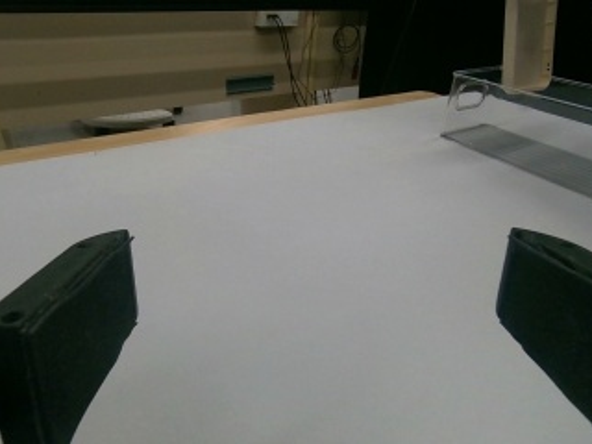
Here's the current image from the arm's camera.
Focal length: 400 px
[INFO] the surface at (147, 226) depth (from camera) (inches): 11.2
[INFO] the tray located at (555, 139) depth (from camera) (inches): 18.3
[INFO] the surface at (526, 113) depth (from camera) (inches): 18.2
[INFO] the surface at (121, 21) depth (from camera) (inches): 48.6
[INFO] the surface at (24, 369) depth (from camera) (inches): 2.2
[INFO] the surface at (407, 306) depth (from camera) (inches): 9.3
